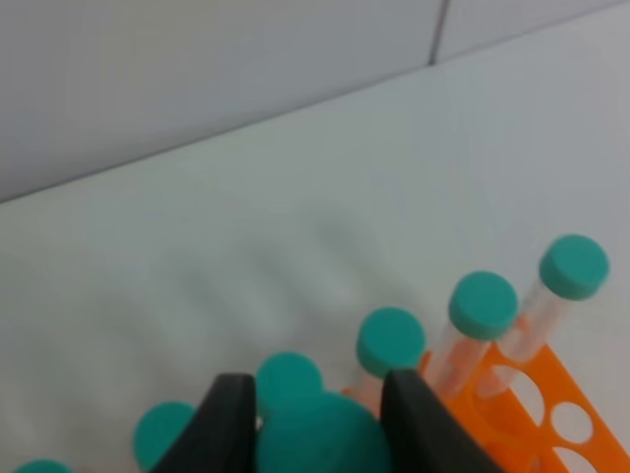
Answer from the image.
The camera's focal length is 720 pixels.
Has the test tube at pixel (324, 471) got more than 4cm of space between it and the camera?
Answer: yep
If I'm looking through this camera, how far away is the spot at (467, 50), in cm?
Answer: It's 48.0cm away.
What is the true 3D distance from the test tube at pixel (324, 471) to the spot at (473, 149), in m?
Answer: Approximately 0.371m.
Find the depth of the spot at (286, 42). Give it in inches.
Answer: The depth is 15.3in.
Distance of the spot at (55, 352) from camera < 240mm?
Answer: nope
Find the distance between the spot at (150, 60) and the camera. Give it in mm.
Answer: It's about 354mm away.
